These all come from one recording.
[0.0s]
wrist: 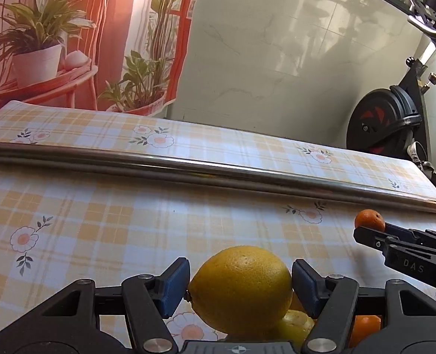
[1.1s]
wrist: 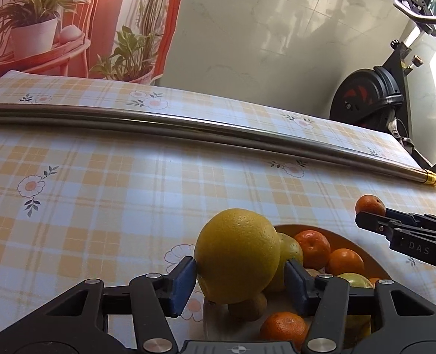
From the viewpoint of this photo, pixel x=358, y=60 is 141.9 cm away.
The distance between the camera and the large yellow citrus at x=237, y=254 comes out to 13.2 cm.
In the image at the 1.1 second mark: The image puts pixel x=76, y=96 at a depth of 38.1 cm.
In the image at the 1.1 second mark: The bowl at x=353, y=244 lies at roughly 25.0 cm from the camera.
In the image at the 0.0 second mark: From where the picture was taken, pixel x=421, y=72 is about 93.4 cm away.
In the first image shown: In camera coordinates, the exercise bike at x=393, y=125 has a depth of 103.5 cm.
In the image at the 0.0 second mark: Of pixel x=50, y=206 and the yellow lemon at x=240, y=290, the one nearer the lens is the yellow lemon at x=240, y=290.
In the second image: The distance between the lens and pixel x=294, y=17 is 124.4 cm.
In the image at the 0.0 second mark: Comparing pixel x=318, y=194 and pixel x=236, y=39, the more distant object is pixel x=236, y=39.
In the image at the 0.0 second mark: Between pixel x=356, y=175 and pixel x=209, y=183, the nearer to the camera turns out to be pixel x=209, y=183.
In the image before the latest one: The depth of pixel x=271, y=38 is 123.5 cm.
